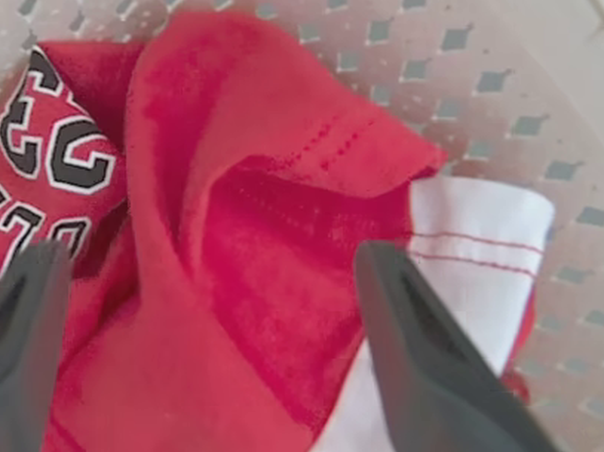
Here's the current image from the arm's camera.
sensor-to-point [55, 166] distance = 7 inches
closer to camera (point [241, 264] vs point [333, 61]) = point [241, 264]
distance between point [241, 264] and the clothing at [198, 387] = 1 inch
less depth (point [395, 108] vs point [255, 119]) = point [255, 119]
dist point [306, 338] to point [333, 61] = 3 inches
sensor-to-clothing at [198, 387] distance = 6 inches
point [306, 338] depth value = 6 inches
distance between point [521, 282] and point [55, 166] = 4 inches
